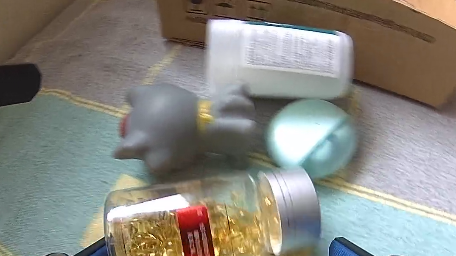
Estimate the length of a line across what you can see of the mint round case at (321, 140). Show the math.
Real span ≈ 5.5 cm
Edges: (269, 120), (354, 153)
Span in the image = √((354 − 269)² + (153 − 120)²) = 91 px
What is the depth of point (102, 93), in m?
0.23
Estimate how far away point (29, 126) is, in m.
0.21
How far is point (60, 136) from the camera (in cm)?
20.4
